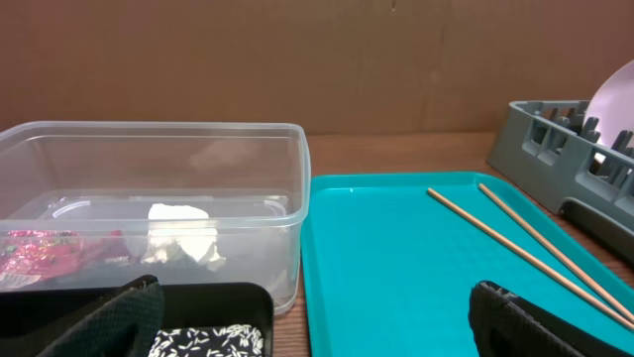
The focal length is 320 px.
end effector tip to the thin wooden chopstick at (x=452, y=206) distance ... 36.2 cm.
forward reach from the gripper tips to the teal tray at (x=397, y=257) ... 20.0 cm.
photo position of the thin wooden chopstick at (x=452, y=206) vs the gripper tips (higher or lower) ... Higher.
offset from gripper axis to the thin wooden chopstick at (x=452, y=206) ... Right: 17.3 cm, down: 14.1 cm.
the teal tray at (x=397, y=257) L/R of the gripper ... Right.
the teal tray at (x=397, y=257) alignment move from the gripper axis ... Right: 8.5 cm, down: 15.2 cm.
